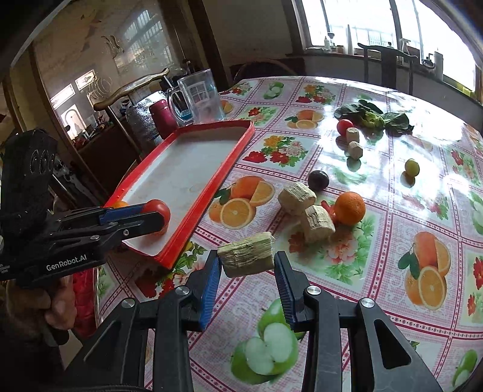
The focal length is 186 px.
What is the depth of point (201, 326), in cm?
6.1
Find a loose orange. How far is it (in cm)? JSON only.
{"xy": [349, 207], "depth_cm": 16.3}
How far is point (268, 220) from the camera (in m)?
0.209
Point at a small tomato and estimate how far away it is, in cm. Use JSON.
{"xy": [344, 126], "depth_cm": 26.6}
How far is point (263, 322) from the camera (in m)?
0.138
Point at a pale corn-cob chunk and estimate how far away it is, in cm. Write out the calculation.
Position in the image: (245, 255)
Opposite edges: (223, 265), (273, 248)
Apparent size = √((273 − 223)² + (265 − 248)²) = 53 px
Real size ≈ 3.3 cm
Depth = focal length × real size / apparent size = 186 × 3.3 / 53 = 11.6 cm
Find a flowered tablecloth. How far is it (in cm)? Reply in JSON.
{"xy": [377, 265], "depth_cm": 14.1}
